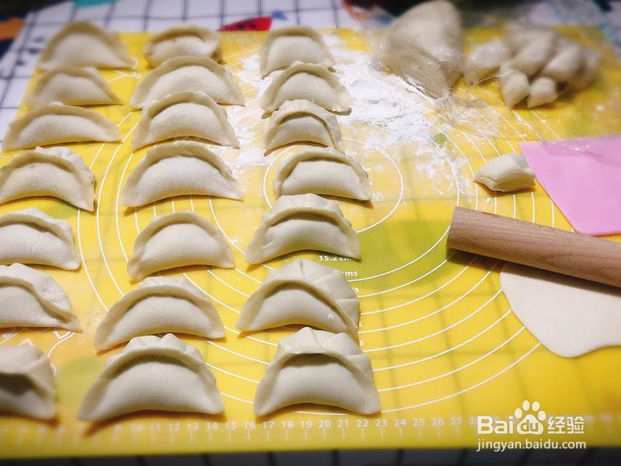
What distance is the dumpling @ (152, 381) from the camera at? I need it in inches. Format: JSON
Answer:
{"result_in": 19.1}
